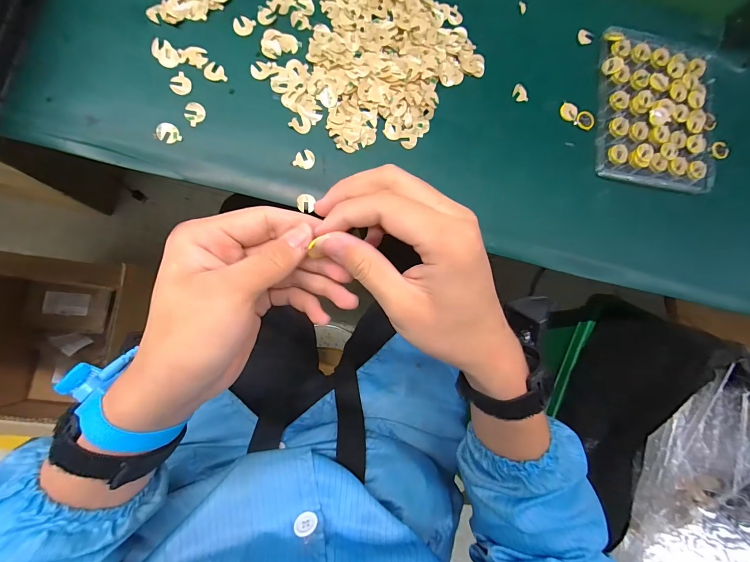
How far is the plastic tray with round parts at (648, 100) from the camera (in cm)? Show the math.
Endpoints: (655, 36), (655, 187)
Physical span: about 17.0 cm
Apparent span = 187 - 36 = 151 px
Focal length: about 330 px
Depth = focal length * physical span / apparent span = 330 * 17.0 / 151 = 37.2 cm
